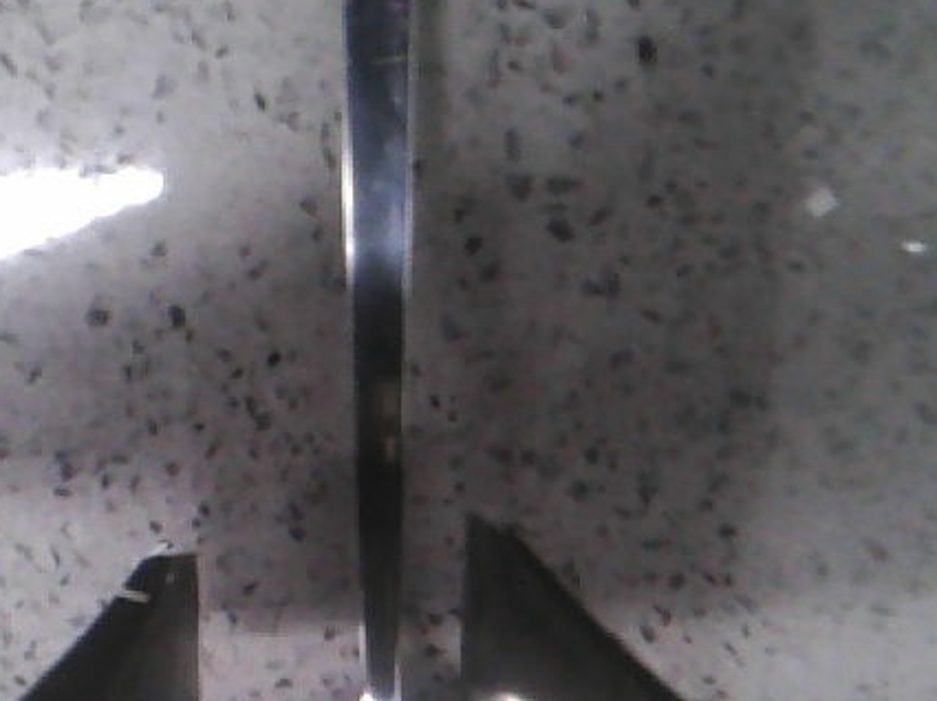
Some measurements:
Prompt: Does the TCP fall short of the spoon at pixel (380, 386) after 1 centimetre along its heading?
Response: Yep.

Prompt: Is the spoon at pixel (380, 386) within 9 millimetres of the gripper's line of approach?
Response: Nope.

